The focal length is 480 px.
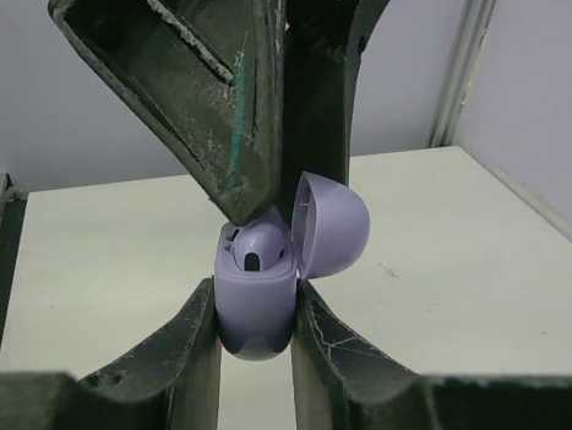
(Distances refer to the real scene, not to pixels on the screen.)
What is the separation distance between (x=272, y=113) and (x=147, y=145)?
665 millimetres

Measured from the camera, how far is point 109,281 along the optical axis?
1.754 feet

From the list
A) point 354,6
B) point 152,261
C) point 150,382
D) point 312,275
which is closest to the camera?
point 150,382

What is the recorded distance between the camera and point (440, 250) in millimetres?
618

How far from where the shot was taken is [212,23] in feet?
0.41

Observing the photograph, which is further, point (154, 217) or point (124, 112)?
point (124, 112)

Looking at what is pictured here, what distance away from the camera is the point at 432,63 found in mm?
798

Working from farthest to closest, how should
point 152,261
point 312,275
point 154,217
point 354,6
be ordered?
point 154,217 > point 152,261 > point 354,6 > point 312,275

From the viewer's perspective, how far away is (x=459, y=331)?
1.678 feet

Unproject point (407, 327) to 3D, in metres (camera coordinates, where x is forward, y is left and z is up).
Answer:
(0.511, -0.129, -0.120)

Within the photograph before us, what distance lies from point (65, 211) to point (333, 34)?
56.3cm

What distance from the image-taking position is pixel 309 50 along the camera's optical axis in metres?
0.17

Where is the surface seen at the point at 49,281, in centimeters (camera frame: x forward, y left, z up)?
(52.7, 26.9, -7.5)

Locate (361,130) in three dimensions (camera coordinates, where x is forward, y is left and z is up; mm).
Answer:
(840, -130, 145)

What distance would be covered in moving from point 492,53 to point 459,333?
46.4cm

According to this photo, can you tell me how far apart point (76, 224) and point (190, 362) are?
58.8 centimetres

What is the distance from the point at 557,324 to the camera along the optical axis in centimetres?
53.0

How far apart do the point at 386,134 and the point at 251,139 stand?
2.545 feet

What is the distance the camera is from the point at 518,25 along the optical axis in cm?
69.9

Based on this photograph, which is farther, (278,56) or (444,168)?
(444,168)

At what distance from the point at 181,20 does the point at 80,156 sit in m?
0.66

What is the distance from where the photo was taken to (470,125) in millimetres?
823

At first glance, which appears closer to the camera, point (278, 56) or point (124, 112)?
point (278, 56)
